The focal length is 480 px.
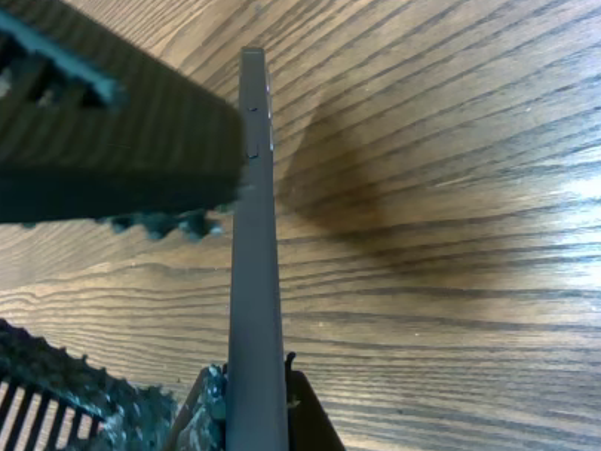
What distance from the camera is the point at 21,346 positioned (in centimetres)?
12.8

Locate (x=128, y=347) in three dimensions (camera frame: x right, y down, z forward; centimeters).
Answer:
(-10.6, 7.5, 29.0)

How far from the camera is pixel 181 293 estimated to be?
255mm

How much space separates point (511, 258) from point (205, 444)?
11.4 cm

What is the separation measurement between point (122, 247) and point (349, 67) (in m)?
0.188

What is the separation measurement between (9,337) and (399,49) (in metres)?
0.156

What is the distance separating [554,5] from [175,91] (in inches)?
5.16

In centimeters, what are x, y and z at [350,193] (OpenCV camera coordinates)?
(1.9, -1.2, 18.6)

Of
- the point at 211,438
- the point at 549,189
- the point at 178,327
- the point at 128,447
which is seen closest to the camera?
the point at 211,438

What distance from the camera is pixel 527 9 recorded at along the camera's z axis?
0.146m

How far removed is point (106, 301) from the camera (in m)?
0.310

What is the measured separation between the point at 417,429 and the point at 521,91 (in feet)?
0.373

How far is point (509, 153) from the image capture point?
0.149 meters

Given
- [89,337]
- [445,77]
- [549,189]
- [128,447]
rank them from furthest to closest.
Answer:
1. [89,337]
2. [445,77]
3. [549,189]
4. [128,447]

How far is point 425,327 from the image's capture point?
0.165m

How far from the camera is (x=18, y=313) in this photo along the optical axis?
42.0 centimetres

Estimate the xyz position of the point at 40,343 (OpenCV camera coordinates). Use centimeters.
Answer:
(-7.3, 3.3, 13.1)

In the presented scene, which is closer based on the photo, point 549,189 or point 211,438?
point 211,438

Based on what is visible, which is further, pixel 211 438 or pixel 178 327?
pixel 178 327

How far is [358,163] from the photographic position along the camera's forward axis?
0.603 feet

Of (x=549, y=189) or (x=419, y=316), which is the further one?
(x=419, y=316)

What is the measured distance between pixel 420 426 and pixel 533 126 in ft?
0.337

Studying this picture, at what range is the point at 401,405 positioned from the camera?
170 millimetres
